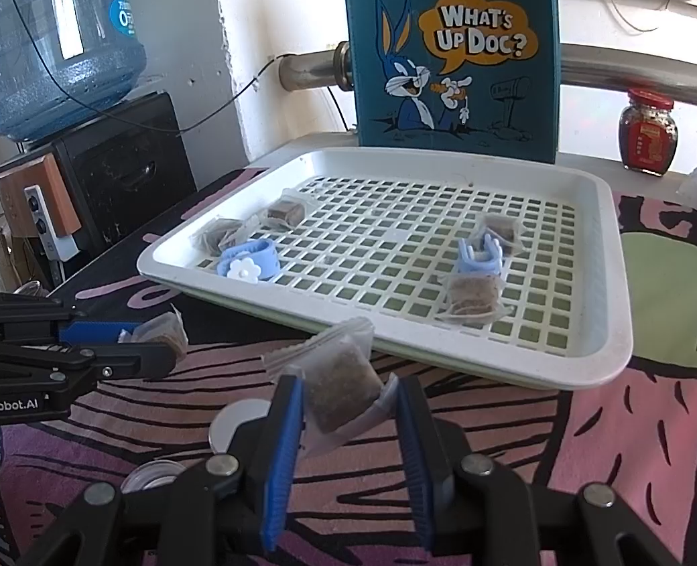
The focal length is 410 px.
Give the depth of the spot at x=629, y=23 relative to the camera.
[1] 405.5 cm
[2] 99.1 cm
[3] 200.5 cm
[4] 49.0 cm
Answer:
2
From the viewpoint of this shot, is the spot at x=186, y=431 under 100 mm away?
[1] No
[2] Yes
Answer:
1
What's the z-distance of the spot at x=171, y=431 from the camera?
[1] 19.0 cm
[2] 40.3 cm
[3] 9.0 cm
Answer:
1
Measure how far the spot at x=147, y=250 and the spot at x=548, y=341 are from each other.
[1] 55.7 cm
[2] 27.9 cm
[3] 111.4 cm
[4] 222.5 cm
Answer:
2
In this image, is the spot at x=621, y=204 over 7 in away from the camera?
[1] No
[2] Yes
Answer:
2
